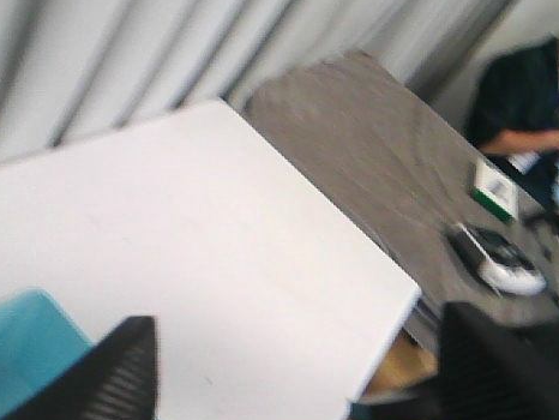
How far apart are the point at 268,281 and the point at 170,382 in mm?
221

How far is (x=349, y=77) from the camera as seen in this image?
1491mm

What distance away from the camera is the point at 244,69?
1105mm

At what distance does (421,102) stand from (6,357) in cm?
136.8

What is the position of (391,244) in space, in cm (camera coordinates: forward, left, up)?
(105.9, -20.4, -6.2)

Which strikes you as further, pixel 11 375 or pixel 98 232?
pixel 98 232

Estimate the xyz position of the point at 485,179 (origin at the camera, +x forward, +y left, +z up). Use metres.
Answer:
(1.468, -0.523, 0.078)

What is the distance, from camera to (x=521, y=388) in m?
0.08

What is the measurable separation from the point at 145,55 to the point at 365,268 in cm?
47.7

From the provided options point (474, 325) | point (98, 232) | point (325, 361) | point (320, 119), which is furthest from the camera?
point (320, 119)

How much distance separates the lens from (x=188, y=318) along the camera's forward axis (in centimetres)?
69.9

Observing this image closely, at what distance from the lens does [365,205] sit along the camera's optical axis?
43.47 inches

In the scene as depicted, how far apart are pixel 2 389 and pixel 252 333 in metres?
0.29

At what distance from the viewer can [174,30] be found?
74.7 centimetres

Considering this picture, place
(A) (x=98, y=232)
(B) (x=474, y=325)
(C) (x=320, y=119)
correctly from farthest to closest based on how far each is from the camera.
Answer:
(C) (x=320, y=119) → (A) (x=98, y=232) → (B) (x=474, y=325)

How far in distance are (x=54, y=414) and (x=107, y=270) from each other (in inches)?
24.48

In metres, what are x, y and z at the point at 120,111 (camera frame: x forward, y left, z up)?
(0.787, 0.208, 0.130)

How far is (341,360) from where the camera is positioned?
2.591 feet

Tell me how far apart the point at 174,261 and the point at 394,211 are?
54.2 centimetres

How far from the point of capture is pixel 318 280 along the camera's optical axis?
87.5 centimetres

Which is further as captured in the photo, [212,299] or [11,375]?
[212,299]

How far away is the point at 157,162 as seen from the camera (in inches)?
33.25

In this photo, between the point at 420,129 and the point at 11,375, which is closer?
the point at 11,375
